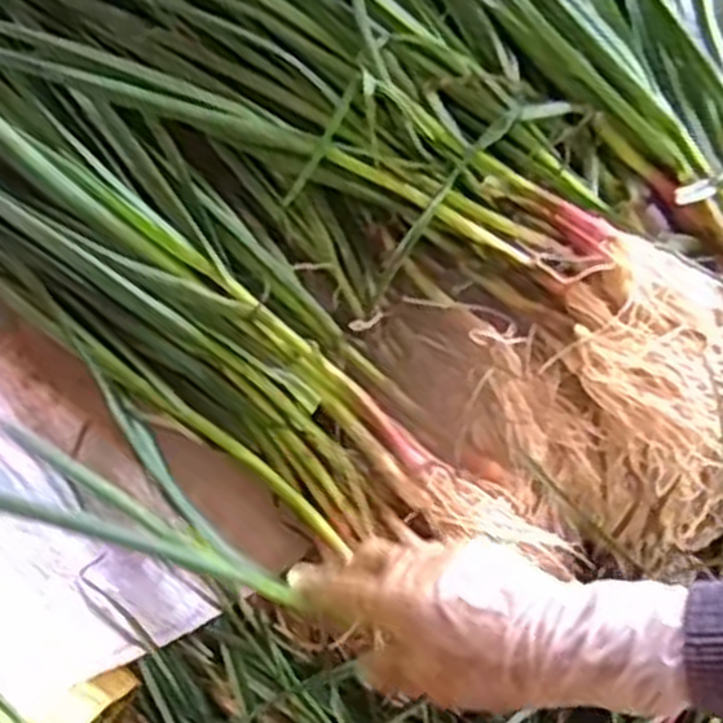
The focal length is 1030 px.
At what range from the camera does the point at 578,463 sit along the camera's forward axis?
58.0 centimetres

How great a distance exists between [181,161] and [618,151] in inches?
9.77

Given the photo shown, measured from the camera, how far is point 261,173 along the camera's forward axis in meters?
0.611

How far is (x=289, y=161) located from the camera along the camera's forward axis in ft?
1.974

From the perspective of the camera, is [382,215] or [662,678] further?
[382,215]

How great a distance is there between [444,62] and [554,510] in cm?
25.6

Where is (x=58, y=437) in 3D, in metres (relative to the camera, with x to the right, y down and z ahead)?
(-0.175, 0.044, 0.582)

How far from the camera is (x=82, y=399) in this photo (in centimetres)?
59.2

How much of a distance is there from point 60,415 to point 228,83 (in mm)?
217

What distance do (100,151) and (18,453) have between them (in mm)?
184

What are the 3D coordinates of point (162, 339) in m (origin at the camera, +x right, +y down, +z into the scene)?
(-0.112, -0.012, 0.575)

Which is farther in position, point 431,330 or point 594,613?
point 431,330

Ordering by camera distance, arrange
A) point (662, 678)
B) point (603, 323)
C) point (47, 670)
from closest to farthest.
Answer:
1. point (662, 678)
2. point (47, 670)
3. point (603, 323)

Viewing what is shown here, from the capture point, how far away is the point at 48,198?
594mm

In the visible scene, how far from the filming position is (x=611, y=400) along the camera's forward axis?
0.551m

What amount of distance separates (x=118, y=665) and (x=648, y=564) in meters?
0.310

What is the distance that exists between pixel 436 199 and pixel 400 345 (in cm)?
8.2

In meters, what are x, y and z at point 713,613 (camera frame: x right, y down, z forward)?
(0.135, 0.098, 0.404)

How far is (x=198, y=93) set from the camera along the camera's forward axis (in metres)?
0.612

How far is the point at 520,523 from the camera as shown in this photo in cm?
56.8

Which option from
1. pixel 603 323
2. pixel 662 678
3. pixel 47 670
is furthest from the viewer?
pixel 603 323

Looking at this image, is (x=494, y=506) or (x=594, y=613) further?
(x=494, y=506)

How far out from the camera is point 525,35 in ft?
1.950
